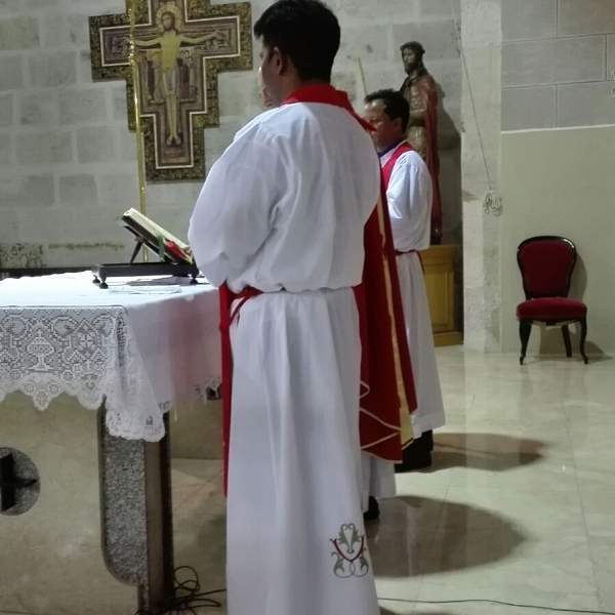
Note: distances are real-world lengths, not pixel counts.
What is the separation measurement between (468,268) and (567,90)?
1.60 meters

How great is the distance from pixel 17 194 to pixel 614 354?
6.04 m

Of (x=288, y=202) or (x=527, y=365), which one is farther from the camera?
(x=527, y=365)

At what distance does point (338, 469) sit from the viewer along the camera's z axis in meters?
1.95

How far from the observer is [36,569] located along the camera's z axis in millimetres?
2236

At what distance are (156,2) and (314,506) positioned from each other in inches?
280

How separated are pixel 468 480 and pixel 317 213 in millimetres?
1868

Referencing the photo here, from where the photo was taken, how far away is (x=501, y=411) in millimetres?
4586

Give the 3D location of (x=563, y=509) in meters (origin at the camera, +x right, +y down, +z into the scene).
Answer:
(0.95, 0.75, 3.00)

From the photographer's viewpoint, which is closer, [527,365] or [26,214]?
[527,365]

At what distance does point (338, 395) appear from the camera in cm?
197

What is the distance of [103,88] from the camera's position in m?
8.20

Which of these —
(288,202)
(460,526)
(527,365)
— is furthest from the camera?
(527,365)

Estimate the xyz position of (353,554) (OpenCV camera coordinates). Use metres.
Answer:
(0.11, 0.59, 1.95)

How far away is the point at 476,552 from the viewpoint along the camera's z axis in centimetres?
263

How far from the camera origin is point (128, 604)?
2193mm

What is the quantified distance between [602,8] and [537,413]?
345 cm

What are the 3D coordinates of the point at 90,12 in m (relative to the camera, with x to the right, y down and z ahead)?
(-2.17, -2.95, 8.12)

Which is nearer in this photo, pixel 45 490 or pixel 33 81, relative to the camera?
pixel 45 490

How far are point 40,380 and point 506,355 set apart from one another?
510 centimetres

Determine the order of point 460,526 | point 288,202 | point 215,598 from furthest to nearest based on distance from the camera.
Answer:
point 460,526 > point 215,598 > point 288,202

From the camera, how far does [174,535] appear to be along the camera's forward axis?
2.85 metres

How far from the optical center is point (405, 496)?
126 inches
